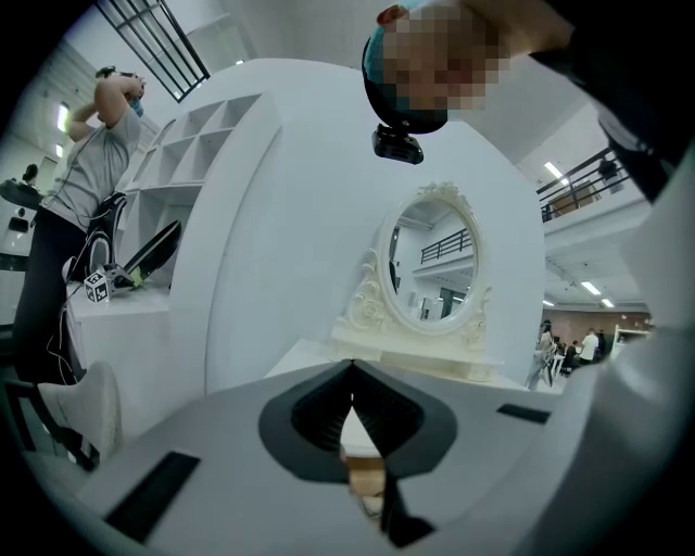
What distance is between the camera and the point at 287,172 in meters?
0.735

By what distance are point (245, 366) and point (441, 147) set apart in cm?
159.4

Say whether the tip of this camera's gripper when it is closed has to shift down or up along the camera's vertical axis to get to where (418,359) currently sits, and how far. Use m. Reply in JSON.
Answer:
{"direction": "down", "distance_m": 0.251}

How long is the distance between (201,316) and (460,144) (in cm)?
175.8

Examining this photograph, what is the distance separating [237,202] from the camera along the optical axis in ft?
2.282

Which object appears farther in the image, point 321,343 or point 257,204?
point 257,204

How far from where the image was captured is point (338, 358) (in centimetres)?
49.2

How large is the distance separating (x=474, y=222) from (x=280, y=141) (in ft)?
3.742

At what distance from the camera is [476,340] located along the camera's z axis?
2.007ft

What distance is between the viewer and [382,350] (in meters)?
0.493

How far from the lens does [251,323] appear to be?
2.216ft

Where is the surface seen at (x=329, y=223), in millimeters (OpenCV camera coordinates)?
(-82, -247, 704)

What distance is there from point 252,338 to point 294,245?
1.542ft

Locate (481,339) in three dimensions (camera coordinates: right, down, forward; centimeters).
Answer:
(62.2, 28.5, 61.2)

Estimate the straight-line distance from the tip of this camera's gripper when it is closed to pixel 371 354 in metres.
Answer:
0.434

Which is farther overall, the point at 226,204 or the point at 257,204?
the point at 257,204

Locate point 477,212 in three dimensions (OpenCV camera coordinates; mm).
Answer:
(677, -348, 693)

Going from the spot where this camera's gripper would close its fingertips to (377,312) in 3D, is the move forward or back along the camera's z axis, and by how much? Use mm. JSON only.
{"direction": "forward", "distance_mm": 502}

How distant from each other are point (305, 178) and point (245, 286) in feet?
1.961

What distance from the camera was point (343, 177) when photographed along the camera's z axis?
2.369ft

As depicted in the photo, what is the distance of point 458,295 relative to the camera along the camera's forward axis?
0.681 metres

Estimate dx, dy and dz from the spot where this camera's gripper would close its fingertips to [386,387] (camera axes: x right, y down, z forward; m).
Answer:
(0.010, -0.002, -0.043)

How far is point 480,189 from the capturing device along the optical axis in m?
0.708

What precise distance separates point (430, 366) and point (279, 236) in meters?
0.846
